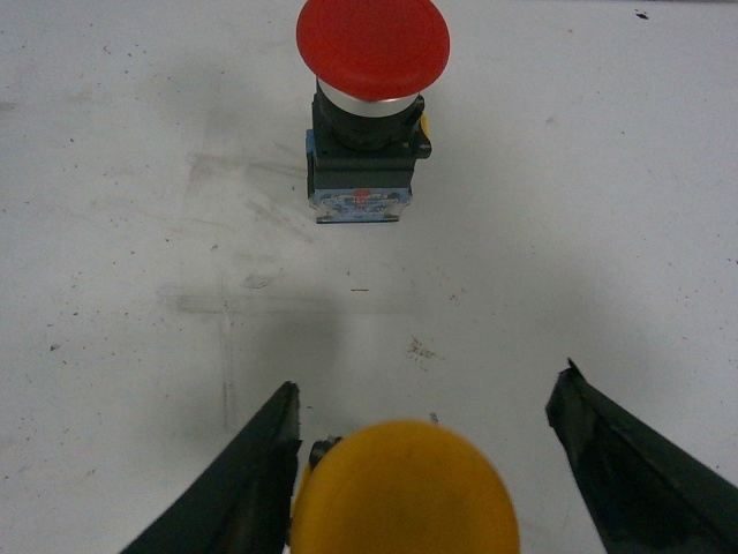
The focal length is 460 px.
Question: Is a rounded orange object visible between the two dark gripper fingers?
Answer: Yes, a rounded orange object is visible between them.

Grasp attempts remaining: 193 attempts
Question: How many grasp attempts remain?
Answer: 193 attempts

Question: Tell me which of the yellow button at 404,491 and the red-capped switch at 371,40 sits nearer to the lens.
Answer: the yellow button

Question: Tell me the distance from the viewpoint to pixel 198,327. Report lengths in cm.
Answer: 15.6 centimeters

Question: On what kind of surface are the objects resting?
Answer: A scuffed, whitish flat surface

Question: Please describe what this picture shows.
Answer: The picture shows a red mushroom-head push button on a dark base standing on a marked, pale surface, with an orange dome-shaped object between two dark gripper fingers in the foreground.

